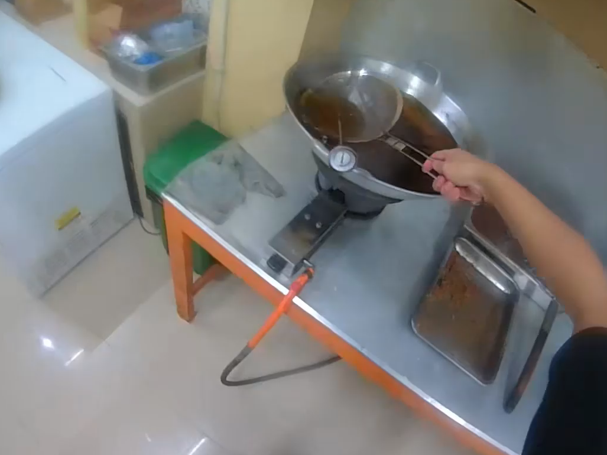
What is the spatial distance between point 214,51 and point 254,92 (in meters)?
0.227

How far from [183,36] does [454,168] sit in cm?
128.2

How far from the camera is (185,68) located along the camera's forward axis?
1302 millimetres

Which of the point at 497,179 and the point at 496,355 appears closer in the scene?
the point at 497,179

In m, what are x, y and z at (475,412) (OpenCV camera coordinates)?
(0.433, 0.458, 0.754)

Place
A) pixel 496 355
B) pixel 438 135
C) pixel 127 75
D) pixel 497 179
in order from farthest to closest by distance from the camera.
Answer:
pixel 127 75 → pixel 438 135 → pixel 496 355 → pixel 497 179

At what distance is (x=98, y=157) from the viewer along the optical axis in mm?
1299

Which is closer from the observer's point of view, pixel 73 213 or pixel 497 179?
pixel 497 179

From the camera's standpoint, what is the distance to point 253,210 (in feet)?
3.096

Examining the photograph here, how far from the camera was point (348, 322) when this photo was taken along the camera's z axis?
81.3 cm

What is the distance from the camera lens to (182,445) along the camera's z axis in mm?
1204

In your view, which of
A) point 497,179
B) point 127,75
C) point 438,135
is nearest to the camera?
point 497,179

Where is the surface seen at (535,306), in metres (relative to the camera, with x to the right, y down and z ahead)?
(0.740, 0.249, 0.973)

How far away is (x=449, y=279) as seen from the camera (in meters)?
0.955

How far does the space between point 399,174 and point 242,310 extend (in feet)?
3.201

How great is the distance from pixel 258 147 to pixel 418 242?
21.30 inches

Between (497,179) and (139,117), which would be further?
(139,117)

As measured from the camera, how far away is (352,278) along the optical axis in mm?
877

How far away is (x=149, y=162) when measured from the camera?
4.139ft

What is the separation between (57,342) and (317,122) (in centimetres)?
128.4

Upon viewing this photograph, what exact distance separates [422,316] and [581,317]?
57.4 cm

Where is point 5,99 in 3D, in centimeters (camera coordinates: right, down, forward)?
(-99.1, -43.5, 86.2)

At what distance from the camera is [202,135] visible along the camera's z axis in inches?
56.57
